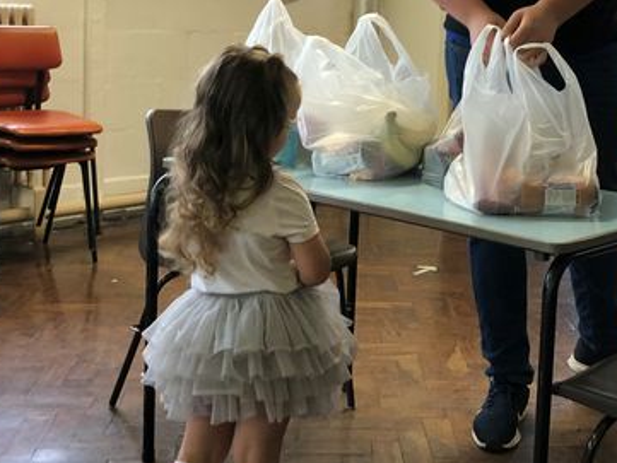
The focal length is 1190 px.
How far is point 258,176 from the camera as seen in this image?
6.43 feet

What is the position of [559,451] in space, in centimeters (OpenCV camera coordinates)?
(60, 53, 279)

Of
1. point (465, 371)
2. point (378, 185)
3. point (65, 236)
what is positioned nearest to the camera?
point (378, 185)

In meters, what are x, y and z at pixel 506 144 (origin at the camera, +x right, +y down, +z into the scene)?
(0.34, -0.15, 2.05)

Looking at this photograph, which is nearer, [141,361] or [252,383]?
[252,383]

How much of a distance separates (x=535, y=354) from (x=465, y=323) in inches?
12.3

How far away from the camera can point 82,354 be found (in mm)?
3496

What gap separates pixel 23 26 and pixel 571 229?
10.9ft

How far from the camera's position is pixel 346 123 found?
2439 millimetres

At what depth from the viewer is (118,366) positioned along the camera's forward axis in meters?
3.40

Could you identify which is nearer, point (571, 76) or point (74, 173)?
point (571, 76)

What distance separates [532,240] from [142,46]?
396cm

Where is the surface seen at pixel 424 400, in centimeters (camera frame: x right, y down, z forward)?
(30, 45, 311)

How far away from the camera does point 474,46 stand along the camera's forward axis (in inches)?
84.3

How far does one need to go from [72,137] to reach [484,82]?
2780 mm

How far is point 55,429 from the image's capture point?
290 centimetres

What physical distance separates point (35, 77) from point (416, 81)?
2.70m

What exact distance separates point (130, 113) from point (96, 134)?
63 cm

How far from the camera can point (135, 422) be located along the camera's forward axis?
9.69 feet

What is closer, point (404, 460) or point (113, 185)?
point (404, 460)

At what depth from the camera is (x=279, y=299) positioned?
2.03m

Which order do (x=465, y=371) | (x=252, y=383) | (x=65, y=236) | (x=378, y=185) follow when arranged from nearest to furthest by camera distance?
(x=252, y=383) → (x=378, y=185) → (x=465, y=371) → (x=65, y=236)

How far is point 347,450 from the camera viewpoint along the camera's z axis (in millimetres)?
2773
